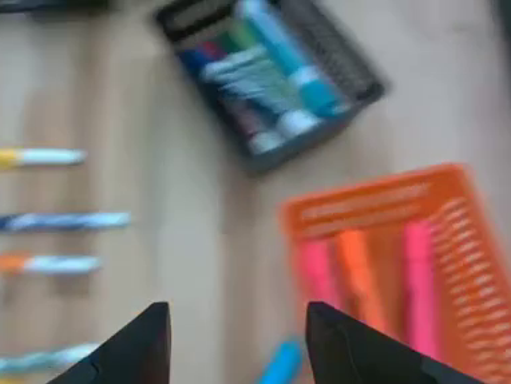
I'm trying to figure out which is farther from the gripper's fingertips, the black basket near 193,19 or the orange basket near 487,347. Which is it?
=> The black basket.
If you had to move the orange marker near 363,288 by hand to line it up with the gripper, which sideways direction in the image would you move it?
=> Left.
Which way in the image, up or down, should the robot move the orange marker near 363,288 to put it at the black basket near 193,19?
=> Up.
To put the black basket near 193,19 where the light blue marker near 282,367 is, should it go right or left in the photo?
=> Right.
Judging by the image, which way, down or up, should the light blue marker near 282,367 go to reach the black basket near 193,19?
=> Up.
